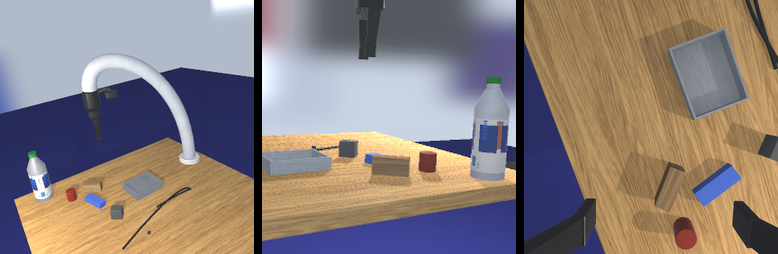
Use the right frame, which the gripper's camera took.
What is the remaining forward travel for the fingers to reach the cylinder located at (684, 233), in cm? Around 18.4 cm.
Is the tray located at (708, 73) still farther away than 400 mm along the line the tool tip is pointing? No.
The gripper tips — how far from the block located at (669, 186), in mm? Around 199 mm.
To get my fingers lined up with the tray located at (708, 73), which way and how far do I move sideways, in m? Right 0.089 m.
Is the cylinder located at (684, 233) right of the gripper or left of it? Right.
